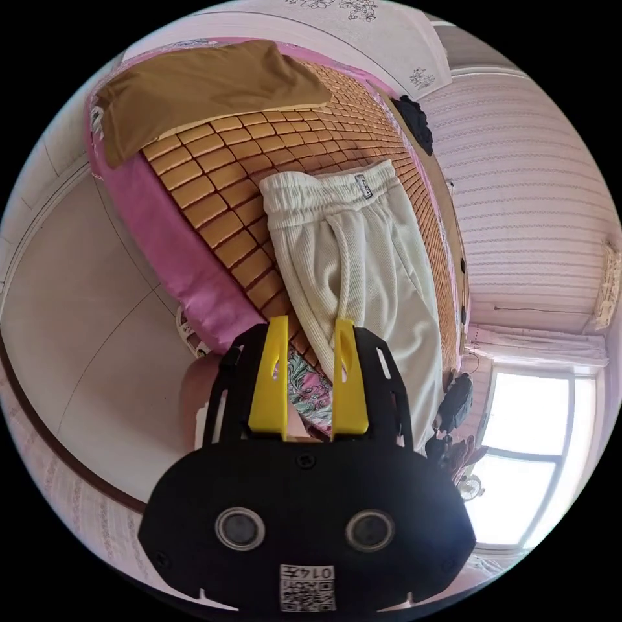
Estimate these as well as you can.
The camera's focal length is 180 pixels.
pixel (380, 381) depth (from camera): 7.7 centimeters
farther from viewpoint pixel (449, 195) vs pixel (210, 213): pixel (449, 195)
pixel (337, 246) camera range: 17.3 centimeters
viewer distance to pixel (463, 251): 128.6 centimeters
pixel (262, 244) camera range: 16.3 centimeters
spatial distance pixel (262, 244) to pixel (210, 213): 5.7 centimeters
